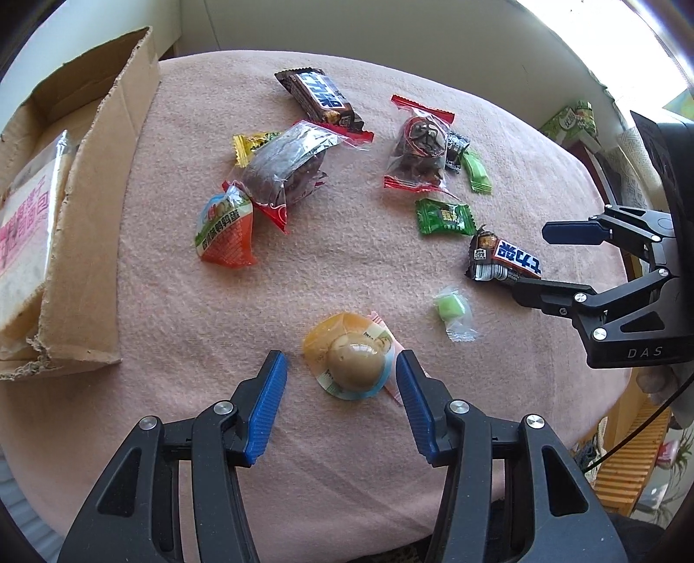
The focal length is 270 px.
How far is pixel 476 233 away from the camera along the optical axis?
0.167 metres

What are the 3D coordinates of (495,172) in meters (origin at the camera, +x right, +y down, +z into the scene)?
(0.143, -0.107, 0.201)

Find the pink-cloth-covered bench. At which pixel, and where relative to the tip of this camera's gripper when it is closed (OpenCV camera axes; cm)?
[304,286], offset (-1.9, -3.5, 0.2)

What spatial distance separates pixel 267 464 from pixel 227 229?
0.114m

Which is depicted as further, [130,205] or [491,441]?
[130,205]

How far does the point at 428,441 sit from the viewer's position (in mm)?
67

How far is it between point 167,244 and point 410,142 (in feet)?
0.514

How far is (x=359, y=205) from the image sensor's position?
0.154m

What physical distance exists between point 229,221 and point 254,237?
2.2 centimetres

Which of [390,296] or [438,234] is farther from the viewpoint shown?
[438,234]

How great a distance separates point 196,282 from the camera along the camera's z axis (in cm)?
12.0

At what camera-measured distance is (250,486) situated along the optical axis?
0.099 m

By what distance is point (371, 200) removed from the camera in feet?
0.515

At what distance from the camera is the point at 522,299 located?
0.437 feet

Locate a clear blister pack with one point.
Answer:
(352, 363)

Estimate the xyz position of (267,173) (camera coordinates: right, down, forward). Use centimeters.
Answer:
(-3.3, -5.2, 10.9)

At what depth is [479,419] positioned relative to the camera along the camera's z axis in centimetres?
6.7

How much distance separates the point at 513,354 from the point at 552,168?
0.896 ft

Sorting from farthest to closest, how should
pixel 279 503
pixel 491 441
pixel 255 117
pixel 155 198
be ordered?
pixel 255 117 > pixel 155 198 > pixel 279 503 > pixel 491 441
